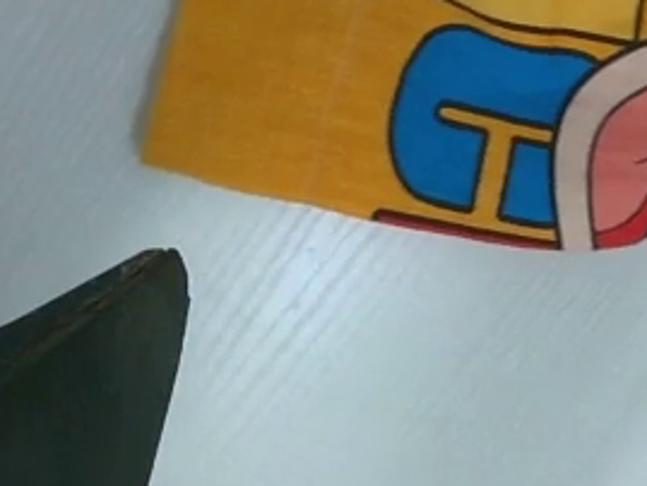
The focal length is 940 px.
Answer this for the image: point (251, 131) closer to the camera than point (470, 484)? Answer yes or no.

yes

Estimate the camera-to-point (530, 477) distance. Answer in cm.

It's 36.6 centimetres away.

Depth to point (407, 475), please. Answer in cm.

Estimated at 34.8 centimetres.

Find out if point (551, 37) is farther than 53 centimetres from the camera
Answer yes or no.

no

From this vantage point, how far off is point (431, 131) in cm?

About 28.6 centimetres from the camera.

